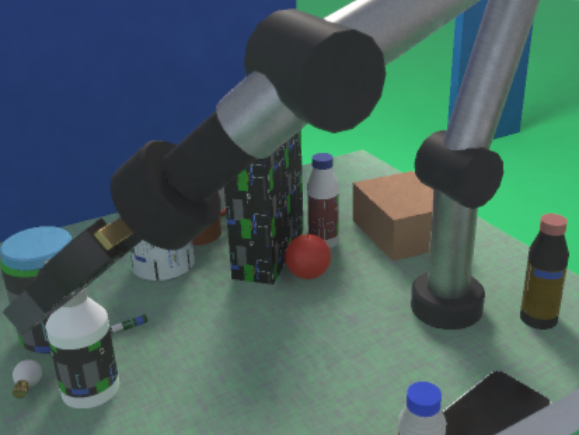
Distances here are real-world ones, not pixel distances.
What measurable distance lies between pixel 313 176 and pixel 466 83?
0.30 m

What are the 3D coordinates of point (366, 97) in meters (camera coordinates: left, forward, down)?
(-0.052, 0.468, -0.081)

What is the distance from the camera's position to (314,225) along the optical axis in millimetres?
1016

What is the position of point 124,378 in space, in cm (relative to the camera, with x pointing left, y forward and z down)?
(18.4, 80.1, 17.9)

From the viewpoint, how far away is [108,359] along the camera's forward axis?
75.7 centimetres

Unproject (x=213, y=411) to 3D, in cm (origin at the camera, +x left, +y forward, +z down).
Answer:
(7.9, 74.9, 20.3)

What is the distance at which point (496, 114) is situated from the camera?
75.1cm

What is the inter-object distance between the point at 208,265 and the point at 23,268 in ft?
0.91

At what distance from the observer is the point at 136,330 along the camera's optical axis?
877 mm

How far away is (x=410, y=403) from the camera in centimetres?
60.5

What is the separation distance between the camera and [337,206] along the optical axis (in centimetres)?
101.1

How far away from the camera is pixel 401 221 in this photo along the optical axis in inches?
38.02

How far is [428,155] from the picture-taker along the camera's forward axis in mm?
787

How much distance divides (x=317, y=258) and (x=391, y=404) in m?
0.24

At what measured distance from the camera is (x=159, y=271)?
95.5 centimetres

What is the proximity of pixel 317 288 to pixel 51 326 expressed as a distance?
350 millimetres

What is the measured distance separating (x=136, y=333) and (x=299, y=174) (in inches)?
12.62
